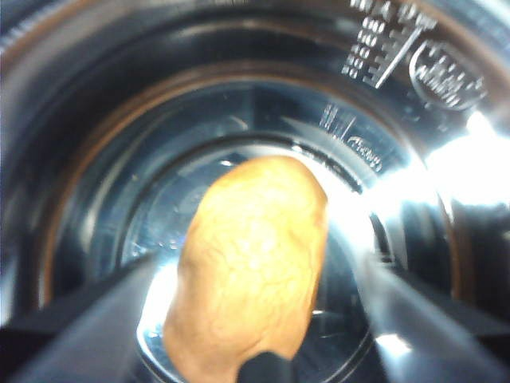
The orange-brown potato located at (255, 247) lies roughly 3 cm from the fingertips.
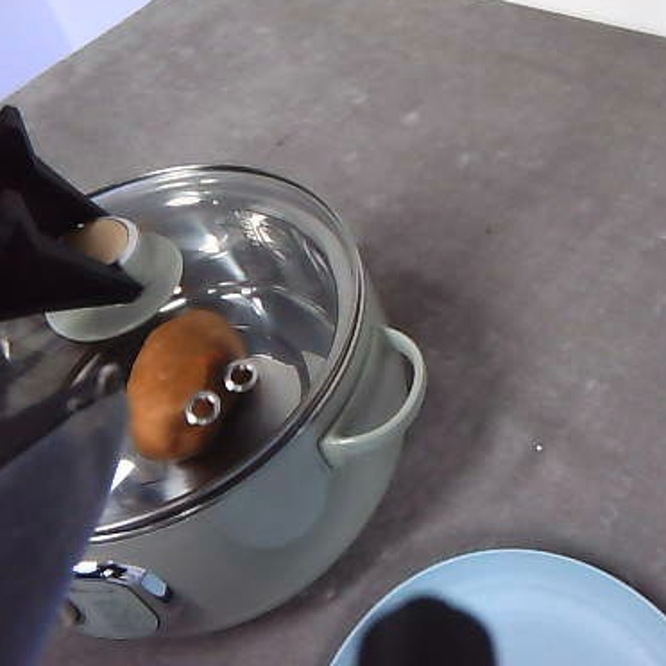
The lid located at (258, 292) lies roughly 40 cm from the fingertips.
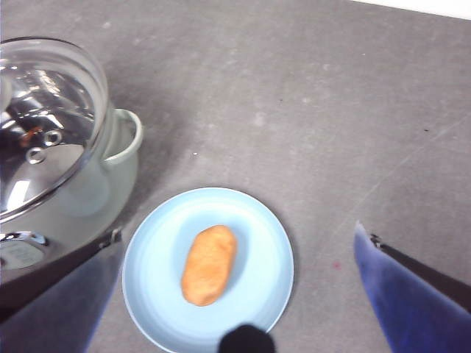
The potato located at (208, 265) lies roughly 24 cm from the fingertips.
